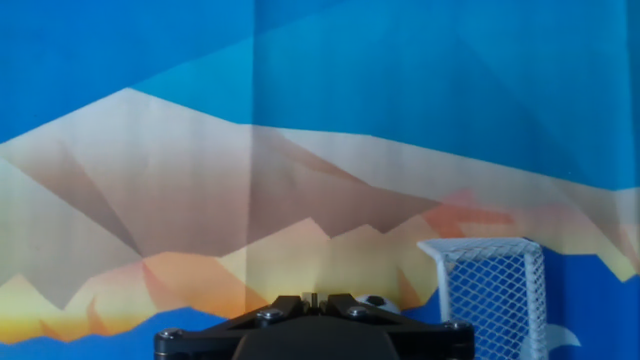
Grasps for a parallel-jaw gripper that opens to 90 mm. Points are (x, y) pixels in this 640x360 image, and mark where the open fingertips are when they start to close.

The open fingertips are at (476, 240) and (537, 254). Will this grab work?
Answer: No

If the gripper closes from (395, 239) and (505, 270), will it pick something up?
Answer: Yes

